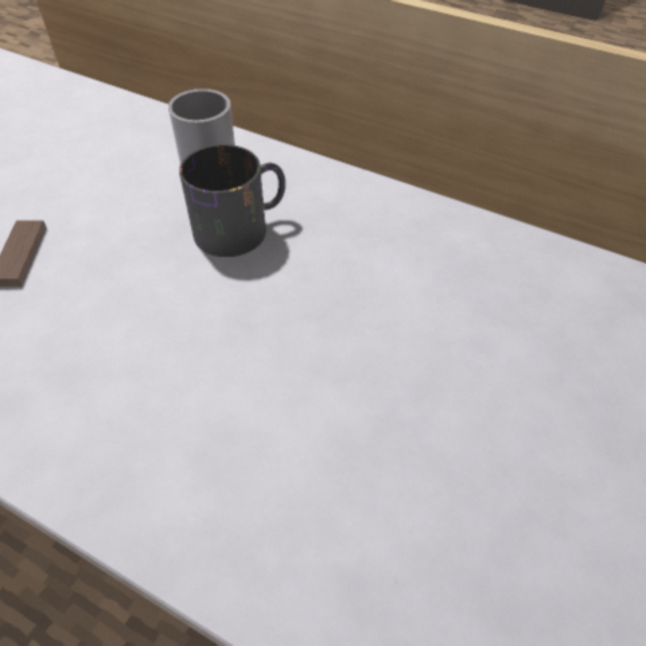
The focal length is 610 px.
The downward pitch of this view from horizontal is 50 degrees.
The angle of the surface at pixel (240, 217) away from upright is 0 degrees.
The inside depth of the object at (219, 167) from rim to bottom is 94 mm.
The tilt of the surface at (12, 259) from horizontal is 0 degrees.
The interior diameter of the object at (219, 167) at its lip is 86 mm.
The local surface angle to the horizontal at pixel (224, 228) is 90 degrees.
